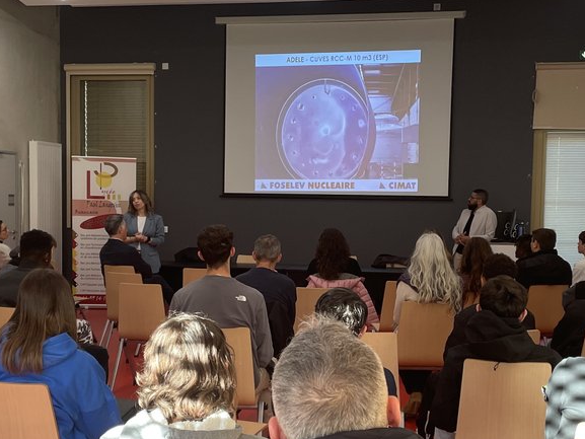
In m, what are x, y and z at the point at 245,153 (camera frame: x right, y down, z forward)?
(-0.63, -0.88, 11.06)

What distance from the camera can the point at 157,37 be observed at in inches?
447

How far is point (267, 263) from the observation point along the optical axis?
16.9 ft

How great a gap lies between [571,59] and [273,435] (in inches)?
386

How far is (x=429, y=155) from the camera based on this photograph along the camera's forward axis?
414 inches

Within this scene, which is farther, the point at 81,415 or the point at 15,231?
the point at 15,231

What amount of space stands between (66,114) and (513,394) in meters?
9.76

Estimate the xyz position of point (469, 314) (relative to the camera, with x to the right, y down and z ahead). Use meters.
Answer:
(0.80, 0.43, 3.66)

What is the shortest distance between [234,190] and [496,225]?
137 inches

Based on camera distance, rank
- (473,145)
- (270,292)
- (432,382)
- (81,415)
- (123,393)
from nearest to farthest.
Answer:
(81,415)
(432,382)
(270,292)
(123,393)
(473,145)

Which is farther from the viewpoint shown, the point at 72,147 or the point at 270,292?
the point at 72,147

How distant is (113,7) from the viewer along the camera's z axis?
11538mm

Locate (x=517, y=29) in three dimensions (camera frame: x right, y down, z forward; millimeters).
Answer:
(2818, -2368, 10393)

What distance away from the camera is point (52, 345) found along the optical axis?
9.46ft

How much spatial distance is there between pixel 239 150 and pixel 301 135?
0.89m

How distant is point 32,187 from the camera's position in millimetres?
10558

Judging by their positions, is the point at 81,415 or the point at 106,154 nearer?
the point at 81,415

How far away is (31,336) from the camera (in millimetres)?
2877

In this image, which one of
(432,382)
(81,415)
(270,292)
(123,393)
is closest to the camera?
(81,415)

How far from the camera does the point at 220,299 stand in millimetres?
4279

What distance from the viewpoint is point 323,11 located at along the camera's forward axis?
10.8 metres

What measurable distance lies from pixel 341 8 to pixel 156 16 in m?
2.56

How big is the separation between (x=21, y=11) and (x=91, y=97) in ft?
4.93
